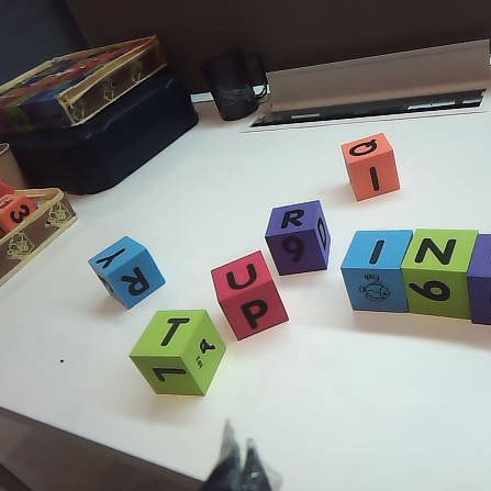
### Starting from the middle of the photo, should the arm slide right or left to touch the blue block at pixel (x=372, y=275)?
right

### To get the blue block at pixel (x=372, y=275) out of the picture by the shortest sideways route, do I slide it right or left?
right

